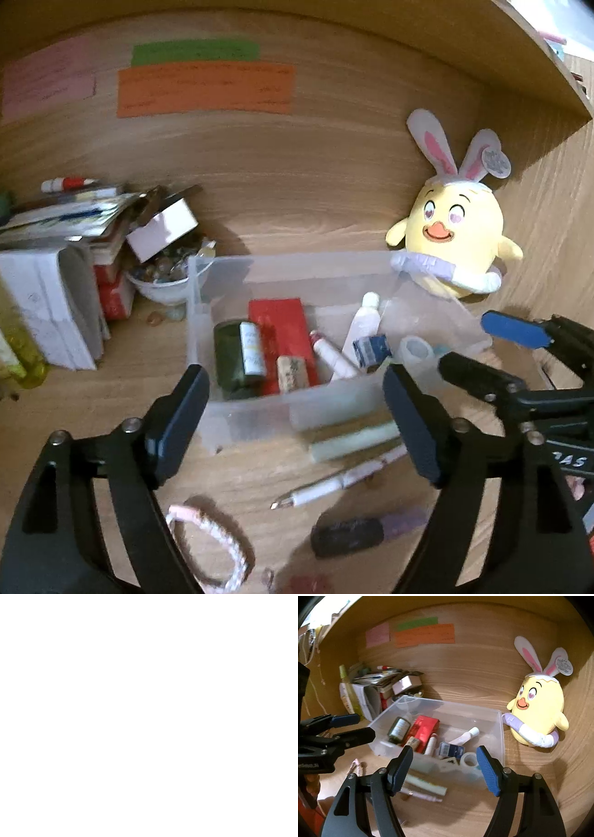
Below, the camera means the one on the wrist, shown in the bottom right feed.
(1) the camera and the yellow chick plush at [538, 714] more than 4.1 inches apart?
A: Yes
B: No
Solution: A
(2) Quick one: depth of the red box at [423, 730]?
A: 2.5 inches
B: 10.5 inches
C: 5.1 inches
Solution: B
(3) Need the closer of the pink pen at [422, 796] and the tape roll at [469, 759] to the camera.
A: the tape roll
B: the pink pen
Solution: B
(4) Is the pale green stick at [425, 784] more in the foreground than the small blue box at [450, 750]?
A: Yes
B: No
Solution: A
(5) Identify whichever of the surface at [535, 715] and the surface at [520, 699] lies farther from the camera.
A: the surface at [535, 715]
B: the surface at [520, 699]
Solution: B
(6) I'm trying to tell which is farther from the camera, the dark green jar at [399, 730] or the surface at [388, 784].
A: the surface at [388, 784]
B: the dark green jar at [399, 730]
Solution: B
